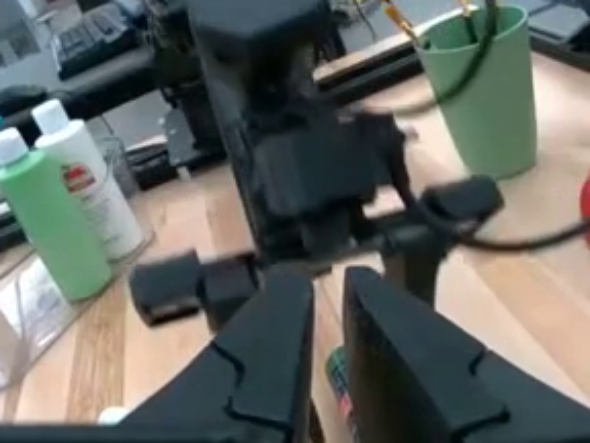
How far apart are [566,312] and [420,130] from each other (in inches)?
12.11

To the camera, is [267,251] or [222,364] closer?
[222,364]

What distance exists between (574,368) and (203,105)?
52.2 cm

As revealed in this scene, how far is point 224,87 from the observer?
0.313 meters

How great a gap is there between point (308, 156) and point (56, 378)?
1.172 ft

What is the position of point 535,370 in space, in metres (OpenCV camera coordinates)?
(0.134, 0.082, 0.381)

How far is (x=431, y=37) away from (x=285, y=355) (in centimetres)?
50.4

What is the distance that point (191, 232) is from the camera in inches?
26.09

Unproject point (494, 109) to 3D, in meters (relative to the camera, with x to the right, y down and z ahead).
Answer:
(0.153, -0.086, 0.512)

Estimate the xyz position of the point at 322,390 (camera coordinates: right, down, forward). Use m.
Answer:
(0.017, 0.104, 0.421)

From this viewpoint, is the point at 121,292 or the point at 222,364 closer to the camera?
the point at 222,364

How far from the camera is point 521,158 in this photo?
0.542 metres

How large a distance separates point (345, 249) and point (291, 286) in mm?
219

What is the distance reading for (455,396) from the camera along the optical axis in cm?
6.6

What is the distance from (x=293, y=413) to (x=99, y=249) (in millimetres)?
582

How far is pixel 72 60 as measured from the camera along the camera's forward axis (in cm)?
116.3

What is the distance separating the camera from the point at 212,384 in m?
0.067

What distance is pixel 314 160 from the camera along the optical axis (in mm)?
272

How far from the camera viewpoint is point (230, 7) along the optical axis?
0.861 ft

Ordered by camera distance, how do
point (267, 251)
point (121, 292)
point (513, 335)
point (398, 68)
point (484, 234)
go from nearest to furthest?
point (267, 251) < point (513, 335) < point (484, 234) < point (121, 292) < point (398, 68)

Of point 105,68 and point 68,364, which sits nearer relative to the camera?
point 68,364

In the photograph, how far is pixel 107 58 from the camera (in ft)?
3.864

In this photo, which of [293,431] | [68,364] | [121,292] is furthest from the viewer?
[121,292]
